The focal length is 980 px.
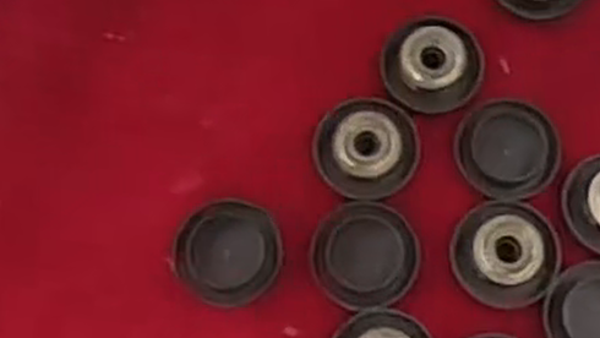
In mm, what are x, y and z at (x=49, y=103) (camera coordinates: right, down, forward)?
(-81, -21, 325)

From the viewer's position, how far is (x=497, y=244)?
29.7 centimetres

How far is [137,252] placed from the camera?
31.3 cm

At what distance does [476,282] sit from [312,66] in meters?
0.090

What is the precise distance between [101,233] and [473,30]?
139 mm

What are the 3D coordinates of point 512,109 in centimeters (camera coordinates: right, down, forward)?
(6.9, -1.9, 31.3)

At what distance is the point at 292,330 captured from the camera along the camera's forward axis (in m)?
0.306

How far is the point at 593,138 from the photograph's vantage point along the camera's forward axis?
31.3cm

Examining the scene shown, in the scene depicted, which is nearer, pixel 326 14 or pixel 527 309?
pixel 527 309

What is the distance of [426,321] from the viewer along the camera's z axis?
11.72 inches

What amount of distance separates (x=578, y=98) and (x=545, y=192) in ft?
0.119

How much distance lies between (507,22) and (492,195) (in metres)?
0.064

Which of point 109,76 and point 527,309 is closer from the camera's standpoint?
point 527,309

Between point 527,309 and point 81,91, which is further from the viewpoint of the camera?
point 81,91

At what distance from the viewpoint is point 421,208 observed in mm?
307

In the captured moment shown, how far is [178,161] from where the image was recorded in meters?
0.320

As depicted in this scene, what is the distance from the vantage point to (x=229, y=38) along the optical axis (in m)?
0.332

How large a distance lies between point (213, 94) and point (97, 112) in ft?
0.124

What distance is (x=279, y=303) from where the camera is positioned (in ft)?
1.007

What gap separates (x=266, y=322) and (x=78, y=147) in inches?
3.25

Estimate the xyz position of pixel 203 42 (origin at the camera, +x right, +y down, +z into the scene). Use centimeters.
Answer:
(-3.2, -4.2, 33.1)
